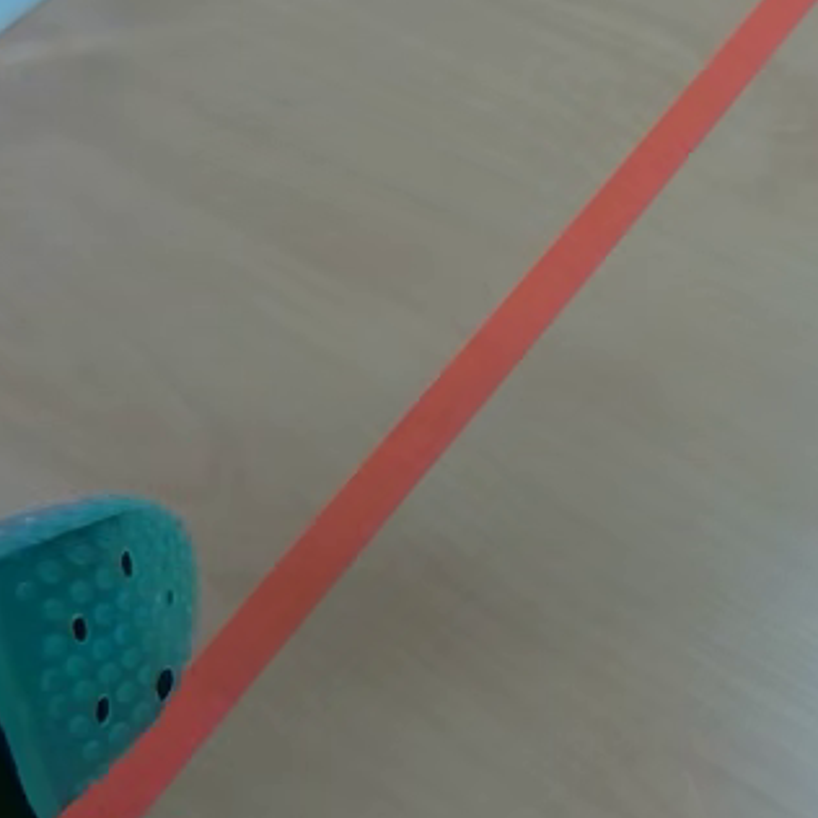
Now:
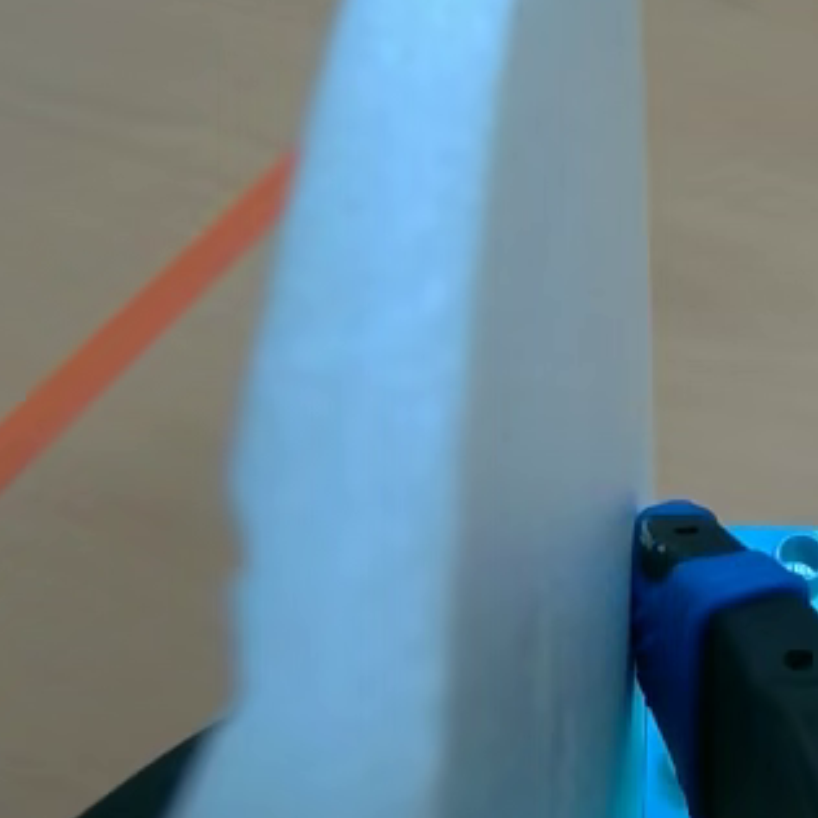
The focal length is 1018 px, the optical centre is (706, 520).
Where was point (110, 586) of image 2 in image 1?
[607, 457]
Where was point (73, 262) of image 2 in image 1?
[533, 145]
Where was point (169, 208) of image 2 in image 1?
[609, 97]
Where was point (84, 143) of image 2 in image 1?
[523, 19]
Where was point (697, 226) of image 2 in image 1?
out of view
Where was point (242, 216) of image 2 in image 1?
[675, 113]
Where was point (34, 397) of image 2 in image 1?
[521, 276]
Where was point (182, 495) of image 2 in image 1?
[656, 384]
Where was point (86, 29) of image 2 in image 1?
out of view
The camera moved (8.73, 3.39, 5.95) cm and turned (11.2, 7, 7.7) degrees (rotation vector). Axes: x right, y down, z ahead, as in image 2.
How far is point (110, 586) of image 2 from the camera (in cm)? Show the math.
Same point in image 1: (607, 457)
Lens distortion: too large to triangulate
Estimated depth ≈ 26.6 cm
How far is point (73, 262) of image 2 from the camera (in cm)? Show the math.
Same point in image 1: (533, 145)
Lens distortion: too large to triangulate
Estimated depth ≈ 34.5 cm
